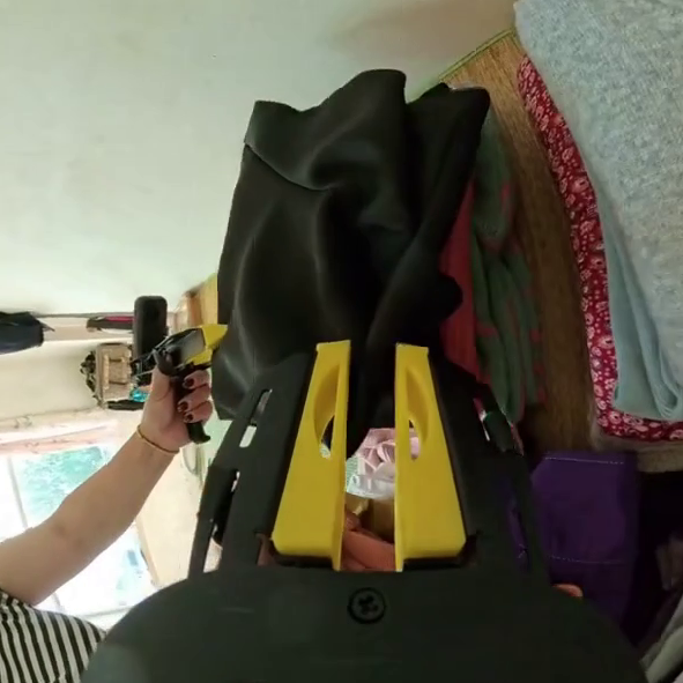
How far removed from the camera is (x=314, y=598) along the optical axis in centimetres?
4.4

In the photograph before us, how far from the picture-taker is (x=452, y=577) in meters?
0.045

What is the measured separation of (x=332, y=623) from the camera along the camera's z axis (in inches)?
1.60

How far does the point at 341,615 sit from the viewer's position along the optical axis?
0.136 ft

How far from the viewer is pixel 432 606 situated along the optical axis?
4.2 cm

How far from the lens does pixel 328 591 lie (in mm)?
45

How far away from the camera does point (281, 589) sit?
0.046 m
